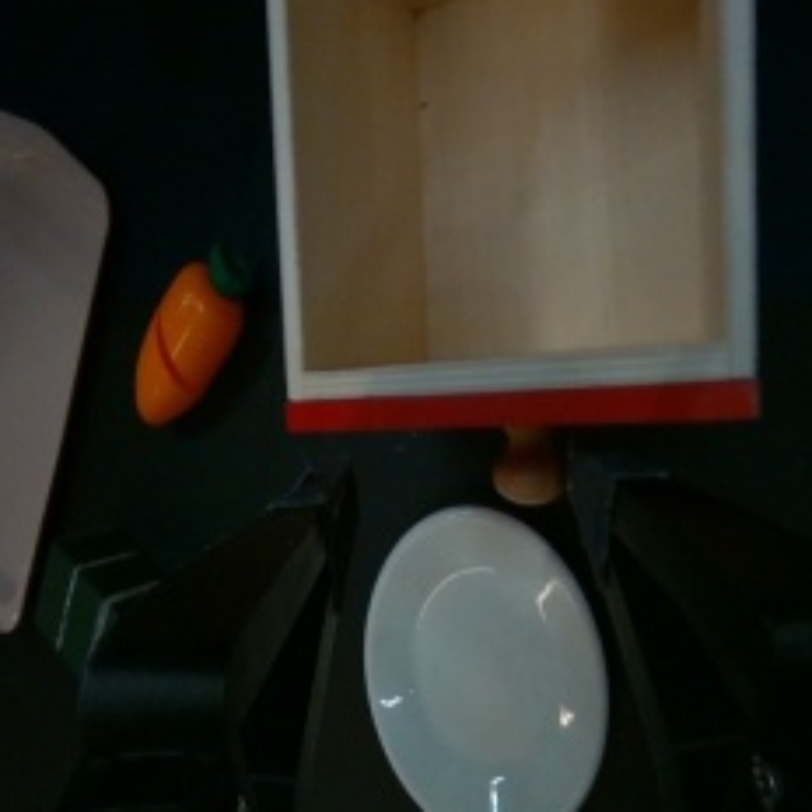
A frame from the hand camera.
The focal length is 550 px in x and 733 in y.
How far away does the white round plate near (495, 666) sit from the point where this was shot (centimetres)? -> ~20.0 cm
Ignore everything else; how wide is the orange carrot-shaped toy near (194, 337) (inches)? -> ~1.4 in
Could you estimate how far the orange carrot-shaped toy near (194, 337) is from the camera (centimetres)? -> ~23.5 cm
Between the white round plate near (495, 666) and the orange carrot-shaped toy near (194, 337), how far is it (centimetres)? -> ~16.0 cm
